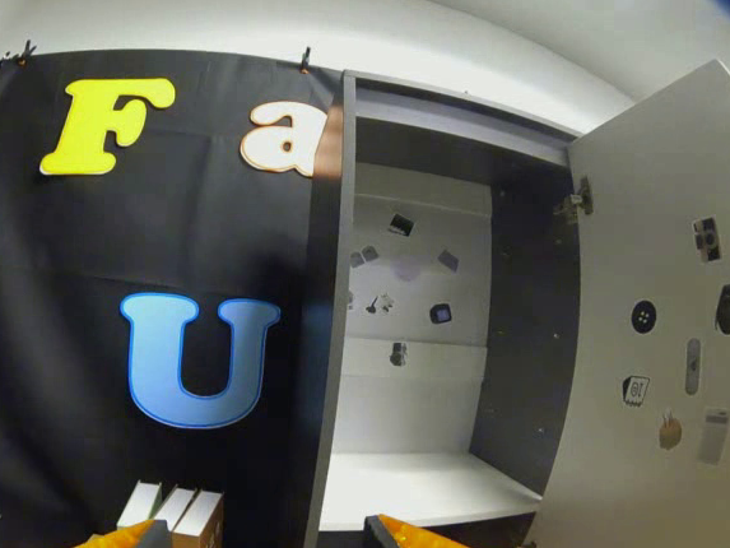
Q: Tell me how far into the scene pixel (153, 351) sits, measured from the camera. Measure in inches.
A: ~28.7 inches
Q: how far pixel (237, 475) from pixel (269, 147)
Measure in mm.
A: ~867 millimetres
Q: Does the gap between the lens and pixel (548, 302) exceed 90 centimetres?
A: No
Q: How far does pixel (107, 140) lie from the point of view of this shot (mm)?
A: ~755 millimetres
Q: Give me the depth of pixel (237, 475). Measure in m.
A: ~0.756 metres
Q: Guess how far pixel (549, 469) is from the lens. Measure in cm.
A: ~52.8 centimetres
